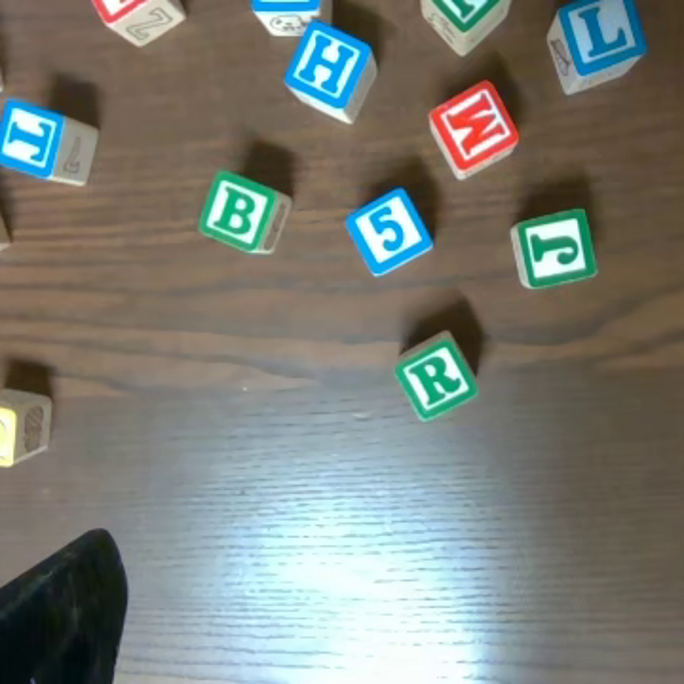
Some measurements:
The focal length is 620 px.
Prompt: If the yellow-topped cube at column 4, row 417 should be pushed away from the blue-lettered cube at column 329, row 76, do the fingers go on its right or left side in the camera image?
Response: Right

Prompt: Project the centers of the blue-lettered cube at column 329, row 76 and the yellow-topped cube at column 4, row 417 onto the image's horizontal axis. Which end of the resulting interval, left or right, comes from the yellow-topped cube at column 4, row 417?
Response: Left

